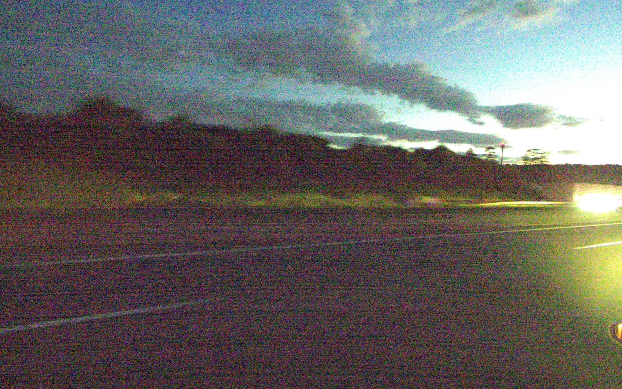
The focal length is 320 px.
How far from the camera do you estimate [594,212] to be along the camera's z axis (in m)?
22.7

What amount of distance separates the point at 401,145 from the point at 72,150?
45.5 m

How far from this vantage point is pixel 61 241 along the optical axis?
7.76m

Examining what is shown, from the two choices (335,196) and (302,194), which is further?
(335,196)

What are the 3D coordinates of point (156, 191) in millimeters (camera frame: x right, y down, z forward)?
(-13262, -214, 27777)

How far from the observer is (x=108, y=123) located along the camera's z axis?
29467 millimetres

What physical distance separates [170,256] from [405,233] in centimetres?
862

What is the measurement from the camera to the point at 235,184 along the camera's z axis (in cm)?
3326

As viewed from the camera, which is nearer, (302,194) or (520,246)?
(520,246)

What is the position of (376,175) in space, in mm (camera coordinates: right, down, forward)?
(9095, -2451, 44360)

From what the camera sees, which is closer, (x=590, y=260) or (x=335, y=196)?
(x=590, y=260)

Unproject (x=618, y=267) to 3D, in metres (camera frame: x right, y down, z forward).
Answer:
(6.81, 1.56, 7.08)

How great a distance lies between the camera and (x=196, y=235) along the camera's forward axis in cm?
936

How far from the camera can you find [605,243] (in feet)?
35.6

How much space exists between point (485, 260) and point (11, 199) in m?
28.3

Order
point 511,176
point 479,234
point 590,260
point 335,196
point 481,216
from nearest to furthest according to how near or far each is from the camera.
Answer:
point 590,260, point 479,234, point 481,216, point 335,196, point 511,176

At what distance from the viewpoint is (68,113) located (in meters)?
30.1

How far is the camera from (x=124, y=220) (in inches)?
337

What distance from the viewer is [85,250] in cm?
766

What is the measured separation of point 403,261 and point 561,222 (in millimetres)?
18318

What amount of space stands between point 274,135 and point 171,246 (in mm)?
32415

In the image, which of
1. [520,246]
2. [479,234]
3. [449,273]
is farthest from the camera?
[479,234]

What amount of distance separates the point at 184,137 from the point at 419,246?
1099 inches
